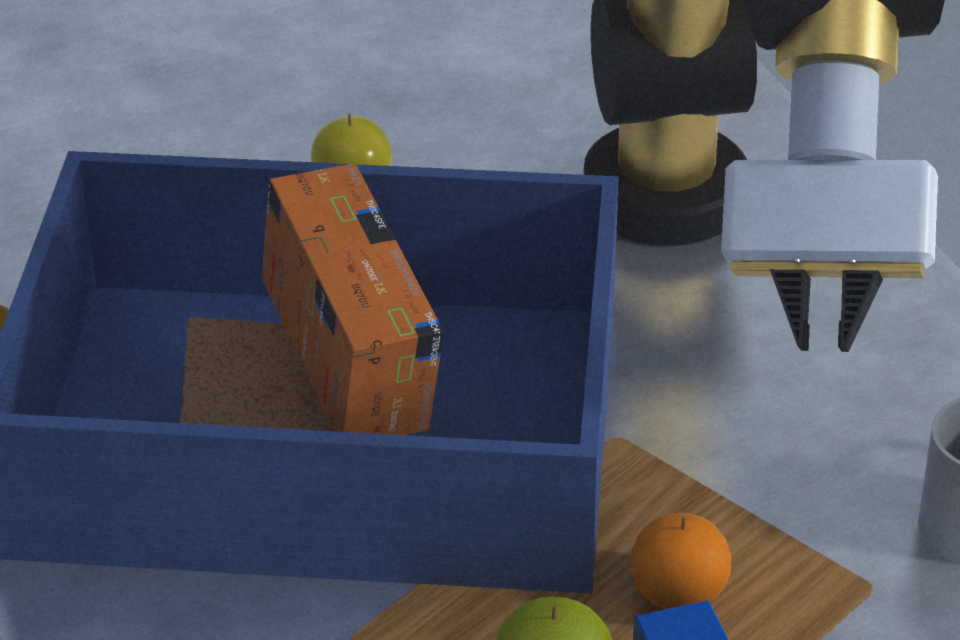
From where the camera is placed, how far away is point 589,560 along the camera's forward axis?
1620mm

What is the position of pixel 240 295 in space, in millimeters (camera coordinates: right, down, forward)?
(-179, -18, 1879)

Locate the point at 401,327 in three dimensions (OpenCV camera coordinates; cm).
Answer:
(-4.9, 0.5, 157.0)

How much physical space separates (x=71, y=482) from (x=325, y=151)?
43.1 centimetres

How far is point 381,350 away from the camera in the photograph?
5.126ft

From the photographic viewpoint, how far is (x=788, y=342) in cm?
183.8

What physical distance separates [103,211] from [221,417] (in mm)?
278

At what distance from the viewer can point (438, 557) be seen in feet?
5.35

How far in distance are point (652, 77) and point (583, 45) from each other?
31.3 centimetres

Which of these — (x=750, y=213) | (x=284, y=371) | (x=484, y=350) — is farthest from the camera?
(x=484, y=350)

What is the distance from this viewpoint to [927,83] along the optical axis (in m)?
3.60

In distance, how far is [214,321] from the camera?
5.523 ft

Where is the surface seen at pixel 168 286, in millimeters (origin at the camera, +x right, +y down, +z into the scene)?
(-234, -25, 1881)

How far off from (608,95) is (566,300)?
0.16m

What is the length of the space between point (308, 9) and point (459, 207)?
452 mm

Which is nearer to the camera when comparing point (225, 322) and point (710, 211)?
point (225, 322)

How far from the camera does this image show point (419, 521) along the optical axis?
1611mm

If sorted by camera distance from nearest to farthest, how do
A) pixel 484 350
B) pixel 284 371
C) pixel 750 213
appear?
pixel 750 213
pixel 284 371
pixel 484 350

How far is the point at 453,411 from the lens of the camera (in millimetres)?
1775

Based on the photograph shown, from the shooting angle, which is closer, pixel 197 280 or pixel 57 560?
pixel 57 560

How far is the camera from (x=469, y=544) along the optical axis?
162.0 centimetres

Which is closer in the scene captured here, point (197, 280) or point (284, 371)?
point (284, 371)

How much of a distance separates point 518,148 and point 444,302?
0.704 ft
